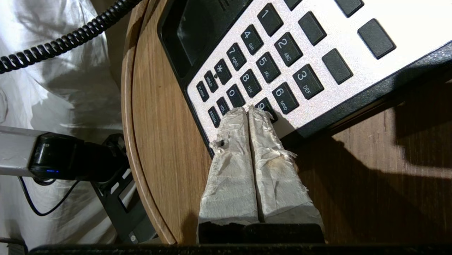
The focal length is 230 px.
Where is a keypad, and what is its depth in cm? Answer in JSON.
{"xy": [268, 67], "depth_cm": 12.7}
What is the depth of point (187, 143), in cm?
24.5
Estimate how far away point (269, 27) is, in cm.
12.3
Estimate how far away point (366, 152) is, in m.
0.13
